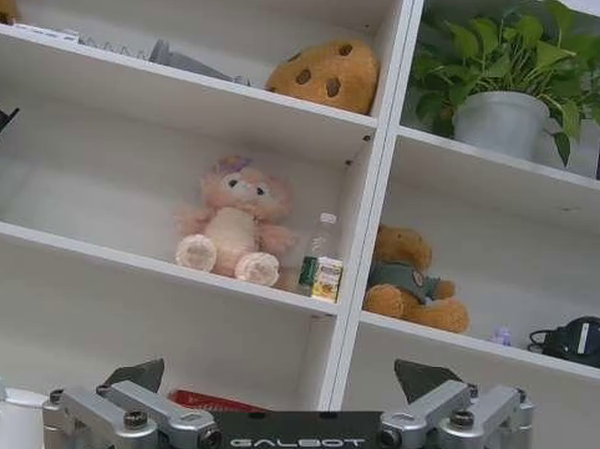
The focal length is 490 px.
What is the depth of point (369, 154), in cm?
90.3
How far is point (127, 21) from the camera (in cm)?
112.6
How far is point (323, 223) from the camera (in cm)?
96.6
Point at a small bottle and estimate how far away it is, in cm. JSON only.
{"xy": [321, 241], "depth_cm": 94.8}
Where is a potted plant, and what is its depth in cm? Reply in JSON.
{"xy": [504, 74], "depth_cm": 82.1}
